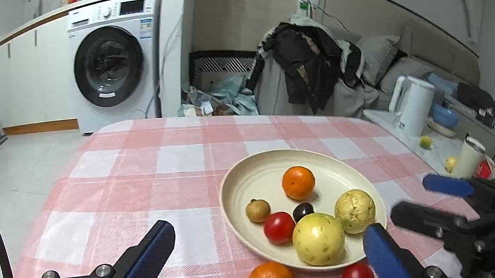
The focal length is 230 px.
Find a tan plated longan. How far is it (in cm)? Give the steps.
Pixel: (258, 210)
Opposite edges: (245, 211), (270, 211)
Size in the image = 270 - 245 = 25 px
Physical size ≈ 2.7 cm
Depth = focal length × physical size / size in the image = 230 × 2.7 / 25 = 24.8 cm
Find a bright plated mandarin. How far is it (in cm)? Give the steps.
Pixel: (298, 182)
Opposite edges: (281, 183), (315, 183)
Size in the image = 315 - 281 = 34 px
Physical size ≈ 4.1 cm
Depth = focal length × physical size / size in the image = 230 × 4.1 / 34 = 27.7 cm
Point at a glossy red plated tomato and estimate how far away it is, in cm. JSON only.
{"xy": [279, 227], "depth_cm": 20.9}
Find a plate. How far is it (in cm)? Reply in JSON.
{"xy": [238, 184], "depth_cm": 28.4}
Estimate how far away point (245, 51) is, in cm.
167.7
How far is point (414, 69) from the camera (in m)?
1.348
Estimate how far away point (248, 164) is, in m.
0.305
